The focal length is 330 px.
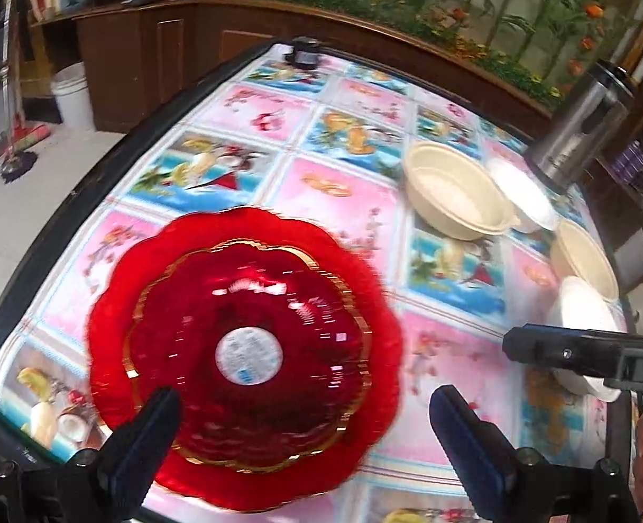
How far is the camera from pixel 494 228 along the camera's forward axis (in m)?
0.30

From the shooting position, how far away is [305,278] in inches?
9.78

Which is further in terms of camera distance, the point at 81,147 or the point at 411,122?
the point at 81,147

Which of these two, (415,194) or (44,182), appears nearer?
(415,194)

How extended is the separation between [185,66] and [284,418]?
5.278ft

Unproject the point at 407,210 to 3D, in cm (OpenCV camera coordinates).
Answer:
(9.8, -5.9, 36.1)

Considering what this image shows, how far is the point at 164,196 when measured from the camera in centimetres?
29.6

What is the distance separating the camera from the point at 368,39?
1.08 meters

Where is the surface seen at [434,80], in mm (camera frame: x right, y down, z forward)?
(477, -770, 1157)

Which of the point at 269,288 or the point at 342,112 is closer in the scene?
the point at 269,288

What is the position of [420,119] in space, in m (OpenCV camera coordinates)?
(0.176, -0.254, 0.521)

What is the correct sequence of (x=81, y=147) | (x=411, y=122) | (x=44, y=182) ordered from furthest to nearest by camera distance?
1. (x=81, y=147)
2. (x=44, y=182)
3. (x=411, y=122)

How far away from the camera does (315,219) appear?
0.32m

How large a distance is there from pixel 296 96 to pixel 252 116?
0.10 m

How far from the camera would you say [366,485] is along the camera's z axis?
0.19m

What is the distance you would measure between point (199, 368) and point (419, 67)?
1.37m

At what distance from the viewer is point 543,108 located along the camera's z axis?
1.09m

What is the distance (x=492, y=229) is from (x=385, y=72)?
497 mm

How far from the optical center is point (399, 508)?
17.9cm

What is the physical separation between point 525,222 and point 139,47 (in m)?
1.55

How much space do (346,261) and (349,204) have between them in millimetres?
117

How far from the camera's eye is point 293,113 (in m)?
0.43

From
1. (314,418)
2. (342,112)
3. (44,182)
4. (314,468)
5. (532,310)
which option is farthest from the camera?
(44,182)
